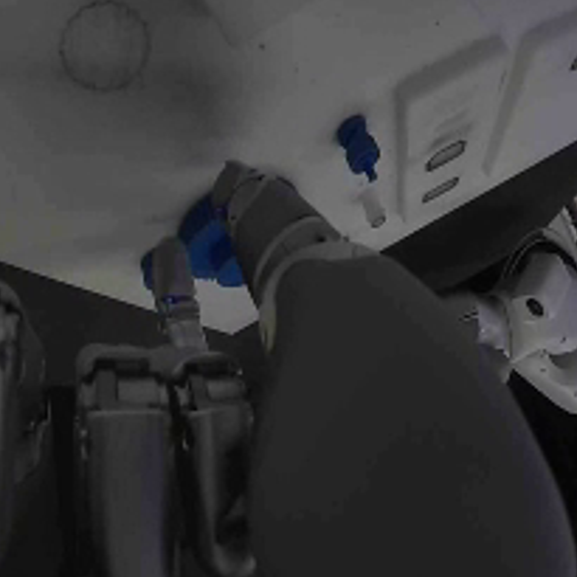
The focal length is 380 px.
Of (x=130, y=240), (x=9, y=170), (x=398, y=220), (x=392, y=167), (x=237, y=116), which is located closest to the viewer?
(x=9, y=170)

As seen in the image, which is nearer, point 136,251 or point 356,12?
point 356,12

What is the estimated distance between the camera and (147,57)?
0.300 feet

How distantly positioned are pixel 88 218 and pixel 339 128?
0.104m

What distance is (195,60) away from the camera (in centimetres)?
9.9

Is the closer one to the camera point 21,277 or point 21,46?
point 21,46

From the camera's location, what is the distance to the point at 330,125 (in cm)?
14.9

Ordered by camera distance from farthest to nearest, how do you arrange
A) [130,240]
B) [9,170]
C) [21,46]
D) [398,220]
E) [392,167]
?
[398,220], [392,167], [130,240], [9,170], [21,46]

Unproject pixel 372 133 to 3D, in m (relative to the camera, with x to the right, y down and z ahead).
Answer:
(0.038, -0.056, 0.163)

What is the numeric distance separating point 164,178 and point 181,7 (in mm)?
59

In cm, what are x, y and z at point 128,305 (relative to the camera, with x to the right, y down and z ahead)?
(-9.8, 0.8, 21.7)

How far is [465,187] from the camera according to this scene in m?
0.251

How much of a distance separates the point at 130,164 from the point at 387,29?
0.312 feet

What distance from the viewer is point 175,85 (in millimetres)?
103

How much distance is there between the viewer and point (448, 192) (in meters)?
0.245

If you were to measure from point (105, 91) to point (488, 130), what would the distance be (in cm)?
19.1

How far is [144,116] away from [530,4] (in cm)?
15.4

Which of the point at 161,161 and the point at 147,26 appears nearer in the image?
the point at 147,26

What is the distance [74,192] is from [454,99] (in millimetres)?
157

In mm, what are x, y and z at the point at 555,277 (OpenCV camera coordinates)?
(248, -10, 300)

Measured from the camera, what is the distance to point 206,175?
0.144m

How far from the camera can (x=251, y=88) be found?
11.7 cm

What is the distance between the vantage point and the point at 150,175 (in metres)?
0.129
